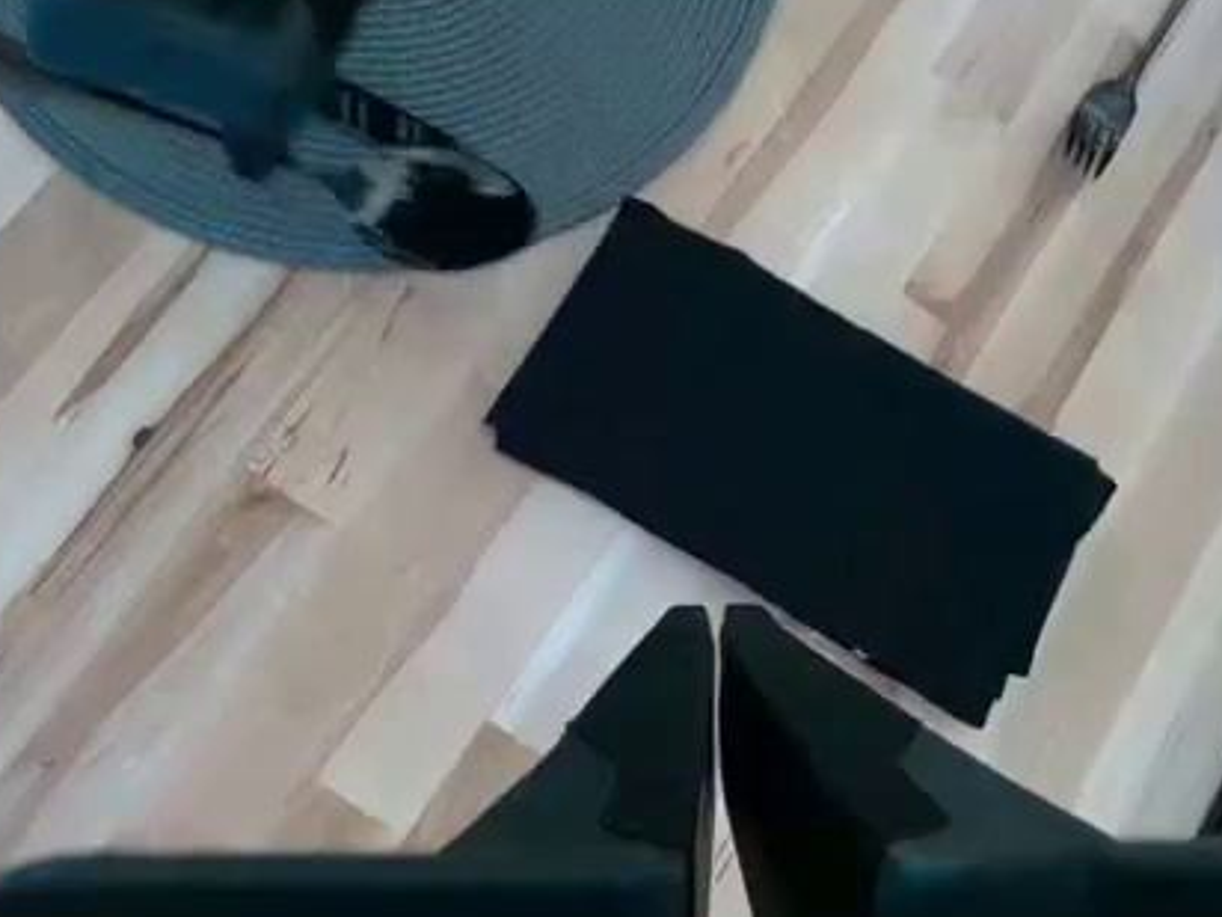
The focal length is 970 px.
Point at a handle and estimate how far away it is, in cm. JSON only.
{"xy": [1176, 10], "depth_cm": 46.2}
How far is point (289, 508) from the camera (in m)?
0.37
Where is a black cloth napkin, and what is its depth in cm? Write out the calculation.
Location: (894, 508)
Opposite edges: (557, 315), (1052, 604)
Apparent size = sqrt((1052 - 557)^2 + (604 - 315)^2) = 573 px
True size: about 23.7 cm
Distance from the camera = focal length * true size / apparent size = 970 * 23.7 / 573 = 40.1 cm
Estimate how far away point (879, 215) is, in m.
0.42
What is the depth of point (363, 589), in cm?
36.9
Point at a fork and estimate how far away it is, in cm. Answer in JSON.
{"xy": [1110, 105], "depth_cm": 44.5}
